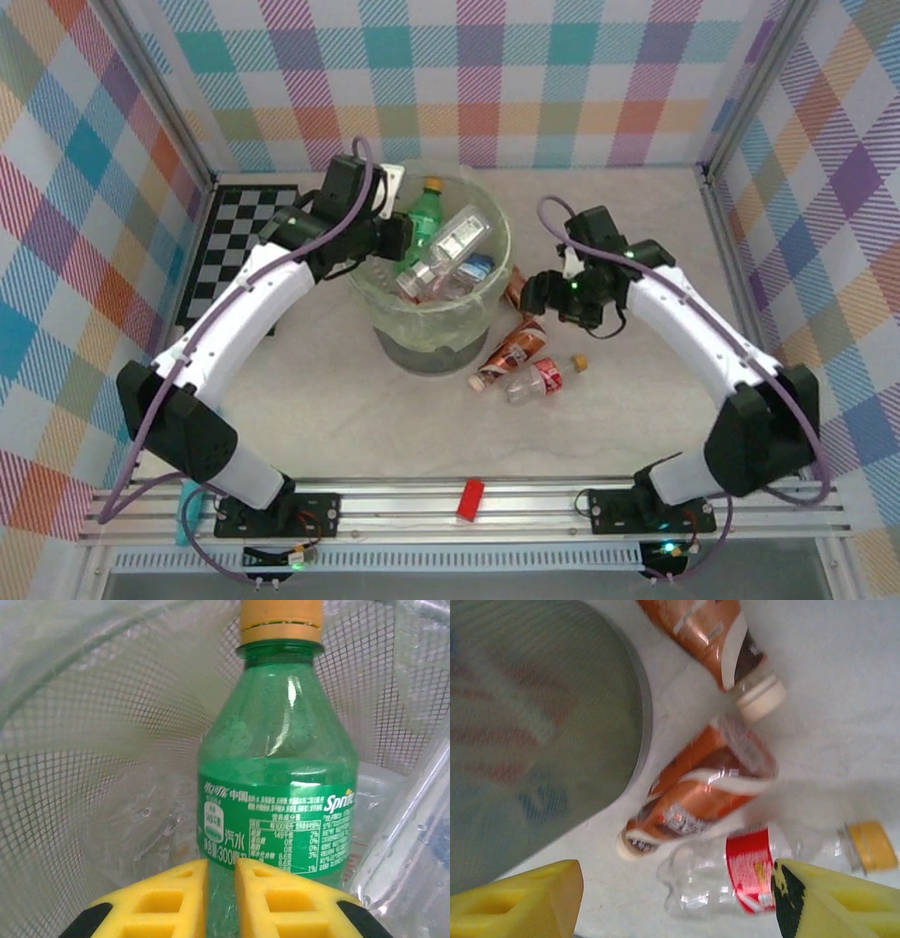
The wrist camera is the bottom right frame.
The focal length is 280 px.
Hey, is the brown bottle at (704, 782) within 4.2 inches of your fingertips right now? yes
